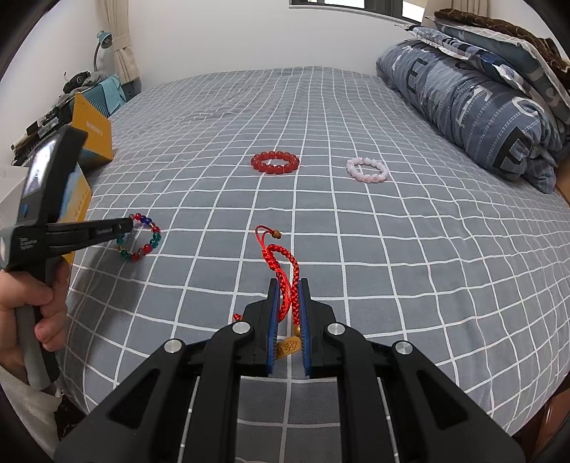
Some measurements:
Check if the point at 199,72 is closer to camera than the grey checked bedsheet at pixel 356,249. Answer yes or no.
=> No
Please tell me the depth of the point at 421,192 as seen from the camera. Answer in a sentence.
=> I'd estimate 0.286 m.
between the point at 144,157 and the point at 278,362 which is further from camera
Tell me briefly.
=> Looks like the point at 144,157.
